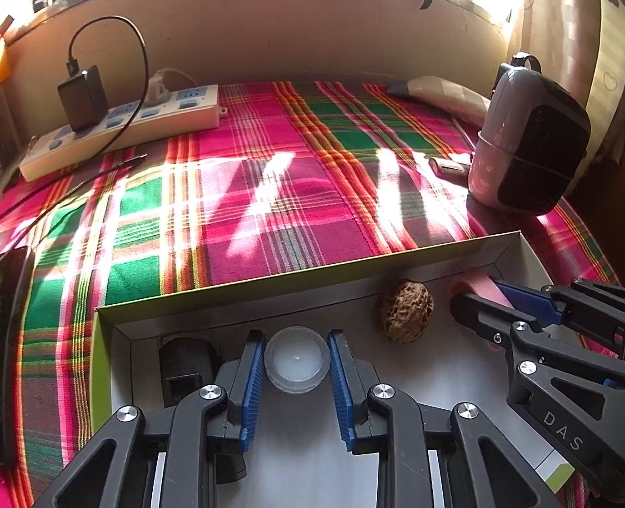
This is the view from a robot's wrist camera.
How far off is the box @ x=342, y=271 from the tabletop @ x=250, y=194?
Around 100 mm
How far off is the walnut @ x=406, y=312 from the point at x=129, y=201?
Around 198 mm
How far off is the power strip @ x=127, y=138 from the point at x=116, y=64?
Around 195 mm
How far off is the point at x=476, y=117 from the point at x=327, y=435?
Around 420 mm
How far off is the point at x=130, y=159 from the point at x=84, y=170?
Around 58 mm
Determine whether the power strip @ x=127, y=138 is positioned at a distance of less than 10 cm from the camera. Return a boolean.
False
